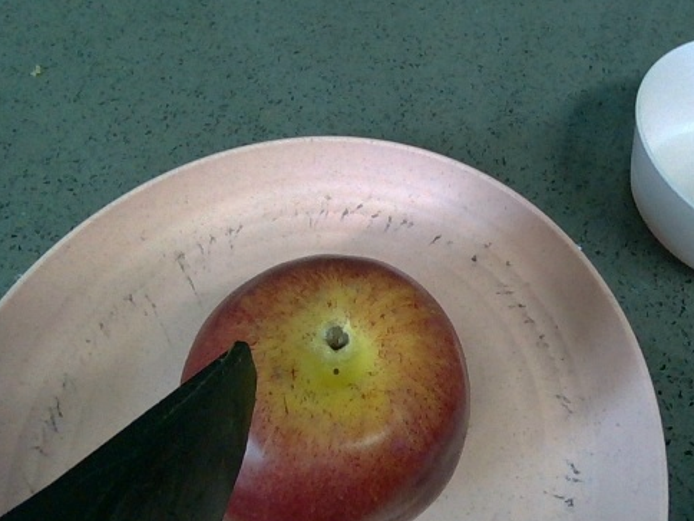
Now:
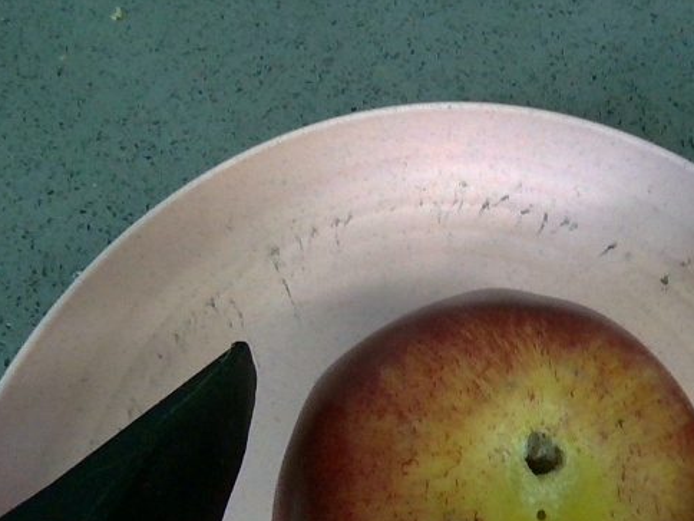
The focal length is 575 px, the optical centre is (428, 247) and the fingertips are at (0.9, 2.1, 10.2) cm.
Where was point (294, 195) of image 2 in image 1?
[195, 212]
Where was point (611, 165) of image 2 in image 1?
[432, 178]
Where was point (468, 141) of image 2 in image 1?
[328, 165]
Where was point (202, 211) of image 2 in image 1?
[120, 227]
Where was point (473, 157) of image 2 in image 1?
[334, 177]
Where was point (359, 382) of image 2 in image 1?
[228, 308]
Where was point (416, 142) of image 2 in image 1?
[289, 168]
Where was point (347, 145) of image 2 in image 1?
[236, 172]
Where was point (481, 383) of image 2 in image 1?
[299, 298]
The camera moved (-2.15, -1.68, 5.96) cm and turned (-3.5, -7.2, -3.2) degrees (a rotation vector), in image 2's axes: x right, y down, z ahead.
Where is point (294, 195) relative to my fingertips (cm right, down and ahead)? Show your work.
Same point in image 1: (195, 212)
Lens distortion: small
With the camera's turn undone = (195, 212) rotated by (3.5, 7.2, 3.2) degrees = (277, 168)
Disparity in y = 168 - 195 = -27 px
Pixels from centre = 168 - 247 = -79 px
Depth = (focal length * move down - pixels from centre * move ahead) / disparity = (575 * (-1.68) - (-79) * 5.96) / (-27) = (-966 - (-470.84)) / (-27) = -495.16 / (-27) = 18.3 cm
Right of the camera = (x - centre x) * depth / focal length = (294 - 428) * 18.3 / 575 = -4.3 cm
Down from the camera = (y - centre y) * depth / focal length = (195 - 247) * 18.3 / 575 = -1.7 cm
Offset = (right, down, depth) - fingertips = (-4.3, -1.7, 18.3) - (0.9, 2.1, 10.2) = (-5.2, -3.8, 8.1) cm
Between the fingers? no
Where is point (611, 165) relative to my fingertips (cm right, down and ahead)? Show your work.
Same point in image 1: (432, 178)
Lens distortion: small
With the camera's turn undone = (432, 178) rotated by (3.5, 7.2, 3.2) degrees = (510, 144)
Disparity in x = 510 - 611 = -101 px
Pixels from centre = 510 - 428 = 82 px
Depth = (focal length * move right - pixels from centre * move ahead) / disparity = (575 * (-2.15) - 82 * 5.96) / (-101) = (-1236.25 - 488.72) / (-101) = -1724.97 / (-101) = 17.1 cm
Right of the camera = (x - centre x) * depth / focal length = (611 - 428) * 17.1 / 575 = 5.4 cm
Down from the camera = (y - centre y) * depth / focal length = (165 - 247) * 17.1 / 575 = -2.4 cm
Offset = (right, down, depth) - fingertips = (5.4, -2.4, 17.1) - (0.9, 2.1, 10.2) = (4.5, -4.5, 6.9) cm
Between the fingers? no
